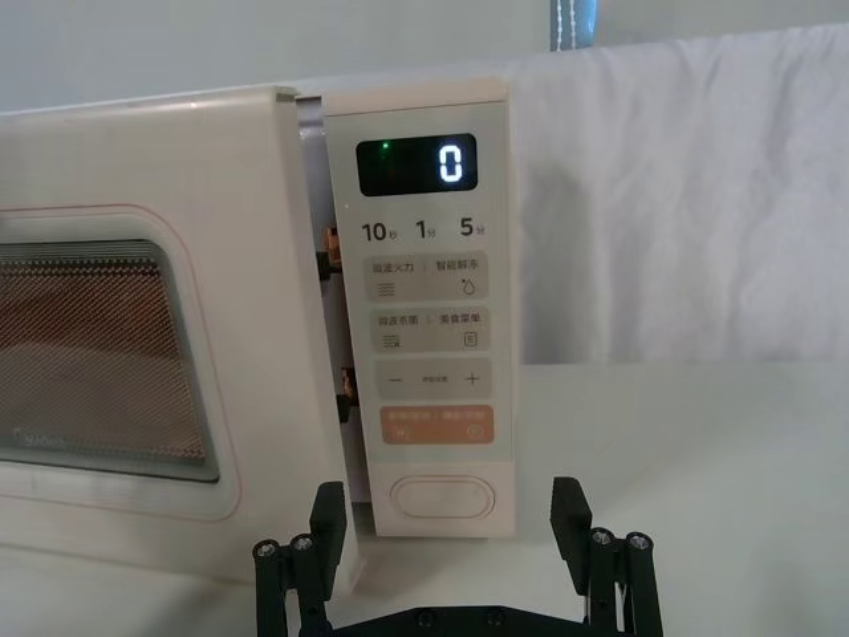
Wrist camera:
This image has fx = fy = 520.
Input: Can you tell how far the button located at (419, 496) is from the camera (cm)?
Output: Approx. 28.8 centimeters.
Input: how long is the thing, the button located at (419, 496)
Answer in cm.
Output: Approx. 5.7 centimeters.
